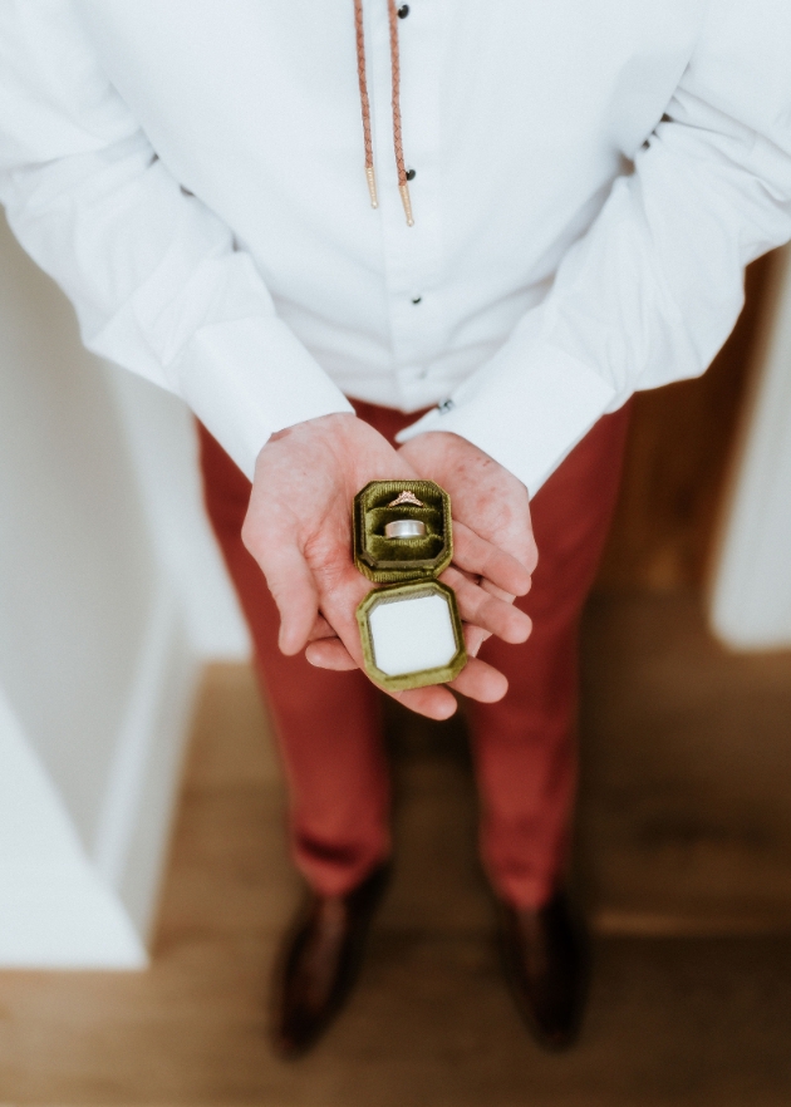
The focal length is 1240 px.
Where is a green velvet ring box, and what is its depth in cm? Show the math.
Position in the image: (409, 586)
Endpoints: (397, 481), (417, 687)
Size in the image = √((417 - 397)² + (687 - 481)²) = 207 px
Physical size ≈ 12.0 cm
Distance = focal length × physical size / size in the image = 1240 × 12.0 / 207 = 71.9 cm
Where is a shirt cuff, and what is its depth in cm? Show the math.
Position in the image: (522, 411)
Endpoints: (397, 436), (613, 393)
Size in the image = √((613 - 397)² + (436 - 393)²) = 220 px
Physical size ≈ 12.8 cm
Distance = focal length × physical size / size in the image = 1240 × 12.8 / 220 = 72.1 cm
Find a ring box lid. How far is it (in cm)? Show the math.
Position in the image: (412, 635)
Endpoints: (393, 585), (430, 683)
Size in the image = √((430 - 393)² + (683 - 585)²) = 105 px
Physical size ≈ 5.9 cm
Distance = focal length × physical size / size in the image = 1240 × 5.9 / 105 = 69.7 cm
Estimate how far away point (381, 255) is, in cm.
71.5
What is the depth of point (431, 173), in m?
0.68
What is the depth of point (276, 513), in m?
0.68
